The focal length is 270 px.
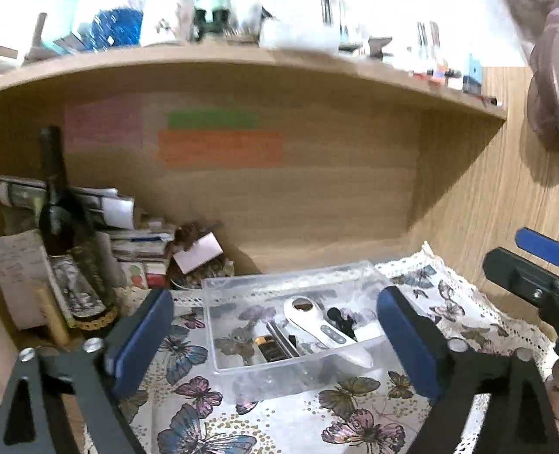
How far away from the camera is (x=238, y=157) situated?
1.403ft

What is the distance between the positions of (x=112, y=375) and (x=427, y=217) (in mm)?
593

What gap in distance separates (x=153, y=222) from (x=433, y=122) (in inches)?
22.18

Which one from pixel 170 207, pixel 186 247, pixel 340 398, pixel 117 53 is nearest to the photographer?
pixel 117 53

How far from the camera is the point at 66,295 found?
230 mm

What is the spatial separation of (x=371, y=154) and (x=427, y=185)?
151 millimetres

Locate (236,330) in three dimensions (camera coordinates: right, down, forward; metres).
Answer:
(-0.060, 0.147, 0.357)

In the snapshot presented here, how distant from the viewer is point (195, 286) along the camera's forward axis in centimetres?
38.2

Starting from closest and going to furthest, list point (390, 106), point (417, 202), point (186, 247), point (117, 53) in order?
point (117, 53) < point (186, 247) < point (390, 106) < point (417, 202)

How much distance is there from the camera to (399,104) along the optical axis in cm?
42.9

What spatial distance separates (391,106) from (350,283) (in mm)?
351

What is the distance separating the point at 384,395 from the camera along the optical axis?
254mm

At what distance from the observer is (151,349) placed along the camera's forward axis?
0.272 feet

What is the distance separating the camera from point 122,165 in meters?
0.374

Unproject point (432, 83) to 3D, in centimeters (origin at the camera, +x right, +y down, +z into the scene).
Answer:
(17.7, -16.2, 23.6)

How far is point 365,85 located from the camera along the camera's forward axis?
263 mm

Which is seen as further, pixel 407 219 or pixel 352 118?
pixel 407 219

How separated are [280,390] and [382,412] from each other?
0.121 metres

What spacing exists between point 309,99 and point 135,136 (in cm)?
29.7

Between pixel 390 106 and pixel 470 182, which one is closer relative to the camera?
pixel 470 182

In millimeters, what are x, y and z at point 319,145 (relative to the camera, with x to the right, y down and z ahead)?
(72, -145, 458)

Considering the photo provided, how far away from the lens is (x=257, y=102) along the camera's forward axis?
39.8cm

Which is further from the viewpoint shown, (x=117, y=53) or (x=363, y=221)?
(x=363, y=221)
